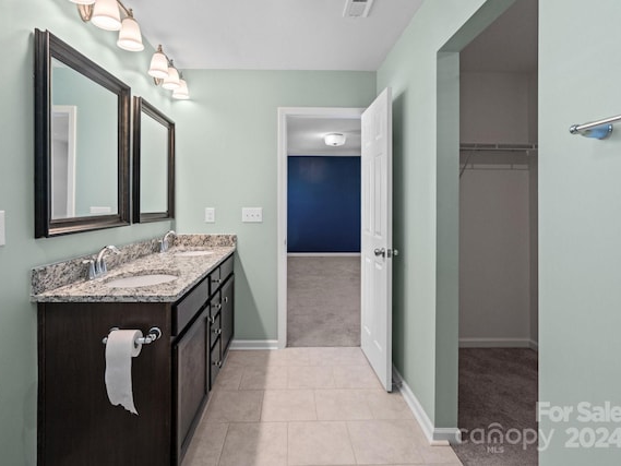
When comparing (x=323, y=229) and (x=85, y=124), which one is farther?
(x=323, y=229)

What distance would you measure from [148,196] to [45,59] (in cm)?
121

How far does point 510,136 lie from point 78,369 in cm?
337

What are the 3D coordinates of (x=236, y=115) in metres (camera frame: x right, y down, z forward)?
(-0.63, -1.00, 3.07)

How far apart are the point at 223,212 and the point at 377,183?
133 cm

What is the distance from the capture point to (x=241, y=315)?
3107mm

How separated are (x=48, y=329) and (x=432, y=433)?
1858mm

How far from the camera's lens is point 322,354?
120 inches

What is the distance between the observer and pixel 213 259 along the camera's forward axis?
2.32 meters

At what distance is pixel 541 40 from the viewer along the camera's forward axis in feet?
3.68

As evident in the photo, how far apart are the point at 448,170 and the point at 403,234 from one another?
64 cm

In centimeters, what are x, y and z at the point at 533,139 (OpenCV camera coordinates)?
(184, -78, 307)

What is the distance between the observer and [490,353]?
307cm

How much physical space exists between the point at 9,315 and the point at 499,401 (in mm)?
2602

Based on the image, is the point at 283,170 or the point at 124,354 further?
the point at 283,170

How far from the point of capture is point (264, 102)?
10.1ft

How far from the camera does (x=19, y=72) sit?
1.30 m

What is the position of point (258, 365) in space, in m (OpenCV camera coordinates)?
(-0.41, 1.02, 2.80)

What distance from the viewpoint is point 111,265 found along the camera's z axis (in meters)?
1.96

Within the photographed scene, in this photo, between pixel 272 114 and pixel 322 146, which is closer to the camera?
pixel 272 114

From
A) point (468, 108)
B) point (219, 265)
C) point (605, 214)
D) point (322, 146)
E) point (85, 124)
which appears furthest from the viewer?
point (322, 146)

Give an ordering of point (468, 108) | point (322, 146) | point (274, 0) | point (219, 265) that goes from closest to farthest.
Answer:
point (274, 0)
point (219, 265)
point (468, 108)
point (322, 146)

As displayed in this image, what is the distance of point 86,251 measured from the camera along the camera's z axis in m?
1.75
